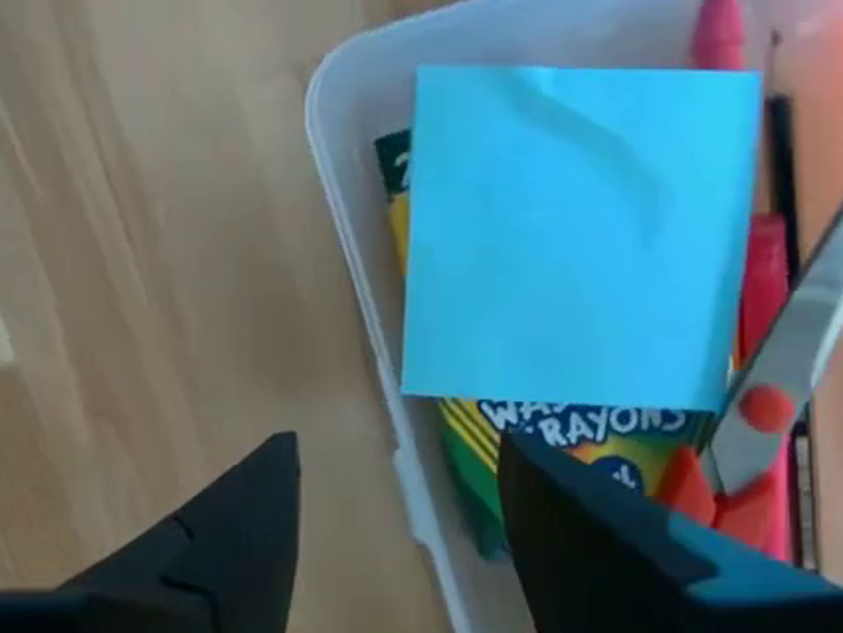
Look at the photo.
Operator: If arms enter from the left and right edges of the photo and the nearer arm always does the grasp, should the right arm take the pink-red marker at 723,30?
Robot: yes
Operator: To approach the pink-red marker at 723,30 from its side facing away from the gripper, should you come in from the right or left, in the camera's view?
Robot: right
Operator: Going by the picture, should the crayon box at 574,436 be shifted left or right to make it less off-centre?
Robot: left
